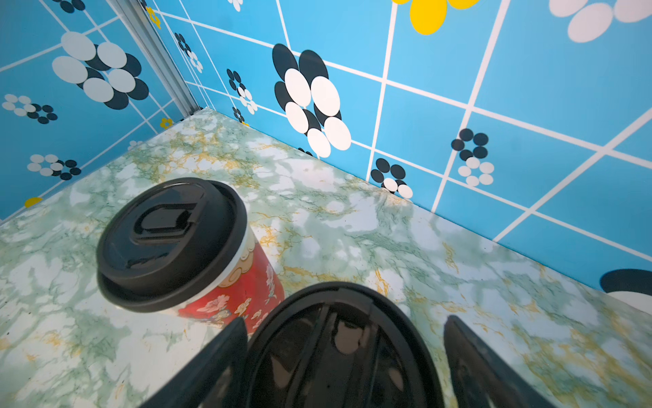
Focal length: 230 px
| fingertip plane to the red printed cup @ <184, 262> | 1.3 inches. |
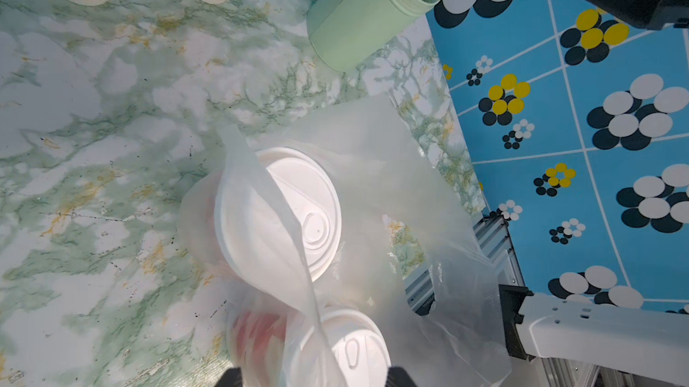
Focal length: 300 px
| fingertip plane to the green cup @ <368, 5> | 15.2 inches. |
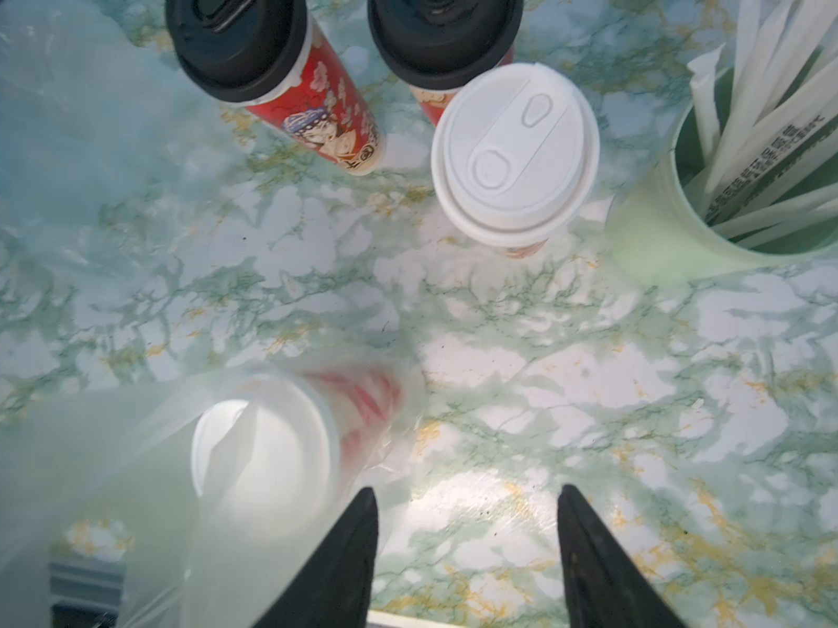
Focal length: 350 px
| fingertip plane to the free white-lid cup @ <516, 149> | 5.1 inches. |
